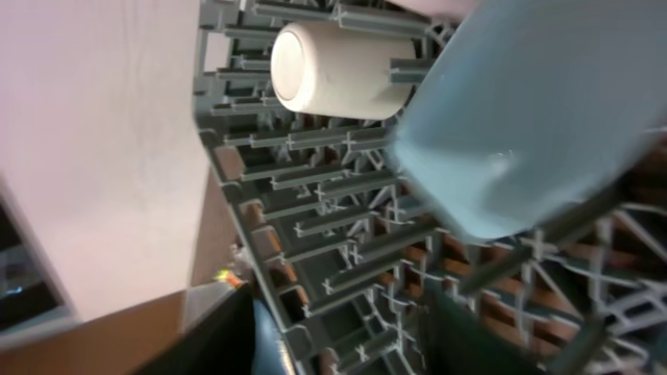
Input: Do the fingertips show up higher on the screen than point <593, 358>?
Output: yes
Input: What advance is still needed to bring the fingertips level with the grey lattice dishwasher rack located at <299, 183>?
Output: about 22.2cm
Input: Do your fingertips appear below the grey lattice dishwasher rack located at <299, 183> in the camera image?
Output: yes
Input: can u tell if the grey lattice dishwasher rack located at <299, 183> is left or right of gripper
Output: left
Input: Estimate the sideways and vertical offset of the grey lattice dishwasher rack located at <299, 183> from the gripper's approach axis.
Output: left 3.1cm, down 6.1cm
